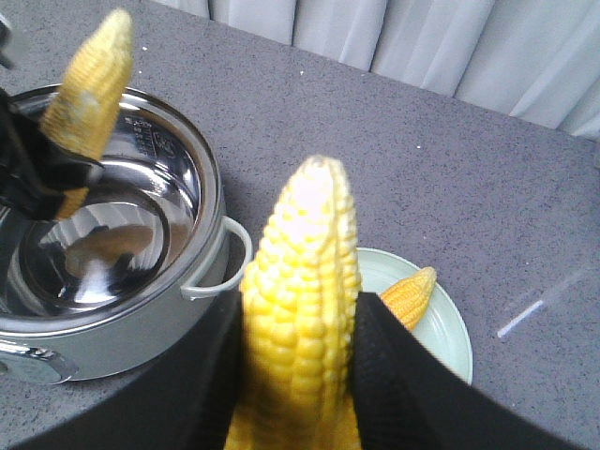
<question>Which of the two, the green plate or the cob at pixel <80, 117>, is further from the camera?
(a) the green plate
(b) the cob</question>
<answer>(a)</answer>
<question>If you measured the cob at pixel <80, 117> with a tape, what would you get along its longest side?
(a) 15.8cm
(b) 6.8cm
(c) 10.3cm
(d) 4.4cm</question>
<answer>(c)</answer>
